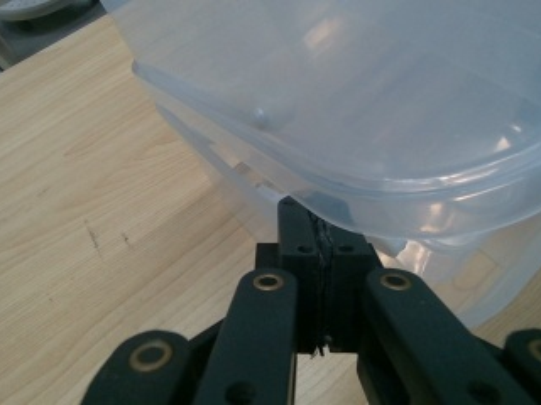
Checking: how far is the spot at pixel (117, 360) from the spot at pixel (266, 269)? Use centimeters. Approximately 3.3 centimeters.
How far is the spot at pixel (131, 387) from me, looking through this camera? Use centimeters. Approximately 5.1 centimeters.
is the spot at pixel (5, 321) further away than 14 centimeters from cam Yes.
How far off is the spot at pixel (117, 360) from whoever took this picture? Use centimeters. Approximately 5.6 centimeters.
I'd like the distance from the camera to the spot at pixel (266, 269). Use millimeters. Approximately 79 millimeters.
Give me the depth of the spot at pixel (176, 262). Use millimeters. Approximately 253 millimeters.
